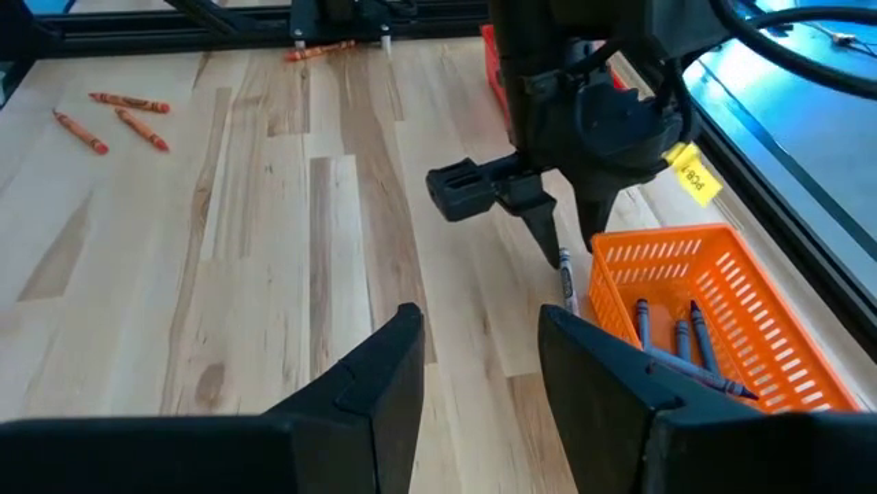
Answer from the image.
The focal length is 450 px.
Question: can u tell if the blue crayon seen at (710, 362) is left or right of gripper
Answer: right

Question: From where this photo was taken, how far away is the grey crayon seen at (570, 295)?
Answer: 348 mm

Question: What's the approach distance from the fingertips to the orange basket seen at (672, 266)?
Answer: 222 mm

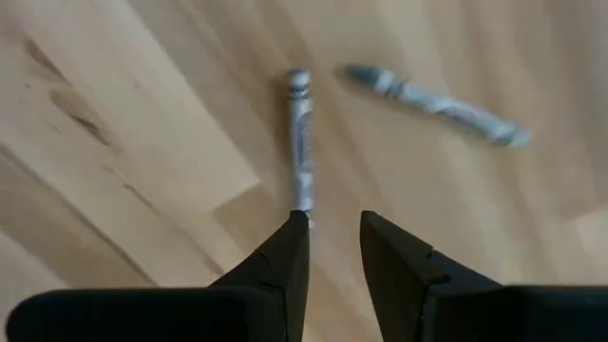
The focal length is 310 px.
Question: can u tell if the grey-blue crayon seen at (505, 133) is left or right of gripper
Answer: right

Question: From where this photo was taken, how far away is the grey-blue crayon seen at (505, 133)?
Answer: 153 mm

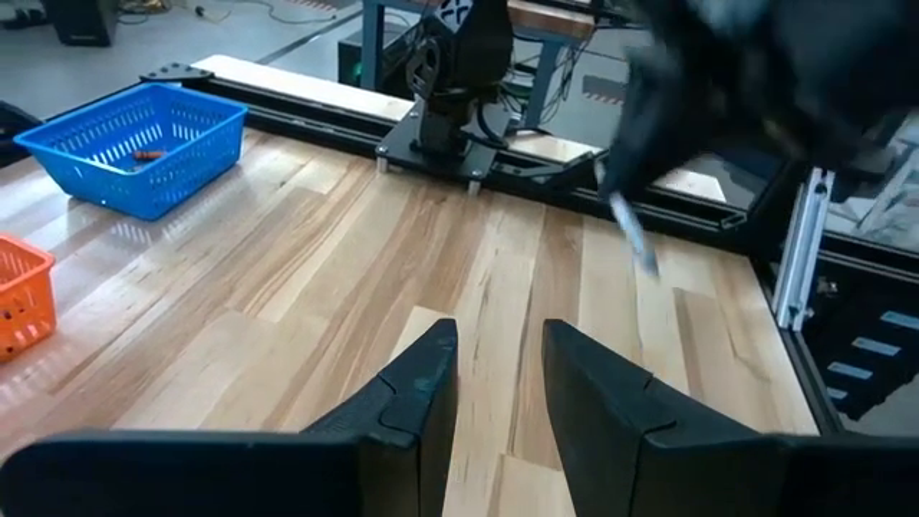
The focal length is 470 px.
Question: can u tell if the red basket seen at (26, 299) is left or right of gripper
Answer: left

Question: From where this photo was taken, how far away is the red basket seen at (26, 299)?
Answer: 277 mm

